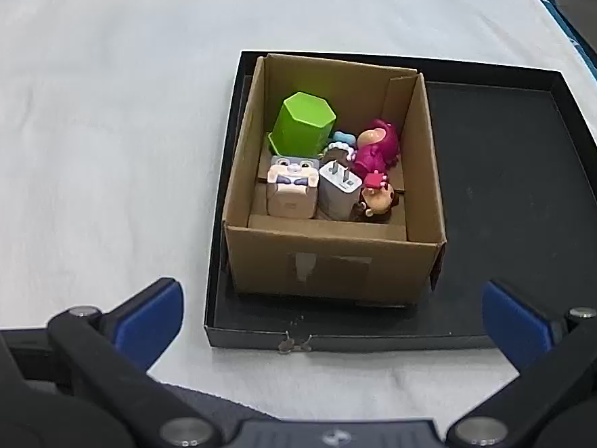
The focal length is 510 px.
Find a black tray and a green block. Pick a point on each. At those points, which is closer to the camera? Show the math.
Black tray: pixel (534, 211), depth ≈ 49.3 cm
Green block: pixel (304, 123), depth ≈ 44.2 cm
Comparison: 44.2 < 49.3
Closer to the camera: green block
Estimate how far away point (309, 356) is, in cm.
37.4
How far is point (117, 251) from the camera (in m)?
0.414
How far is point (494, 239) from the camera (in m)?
0.465
